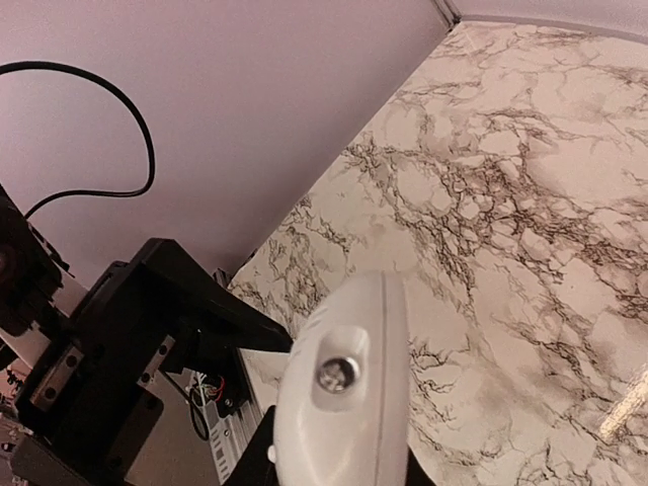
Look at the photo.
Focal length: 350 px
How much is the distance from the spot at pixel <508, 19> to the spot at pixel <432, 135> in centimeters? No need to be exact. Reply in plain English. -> Roughly 29 cm in a straight line.
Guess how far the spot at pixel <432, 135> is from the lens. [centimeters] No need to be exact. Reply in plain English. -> 46 cm, roughly.
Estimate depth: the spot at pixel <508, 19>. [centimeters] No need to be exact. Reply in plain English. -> Maybe 46 cm.
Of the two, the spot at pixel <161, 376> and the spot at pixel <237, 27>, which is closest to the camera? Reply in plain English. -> The spot at pixel <237, 27> is nearer the lens.
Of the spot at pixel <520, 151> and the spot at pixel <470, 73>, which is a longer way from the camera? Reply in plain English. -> Looks like the spot at pixel <470, 73>.
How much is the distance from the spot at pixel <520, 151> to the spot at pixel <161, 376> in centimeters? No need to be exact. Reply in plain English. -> About 76 cm.
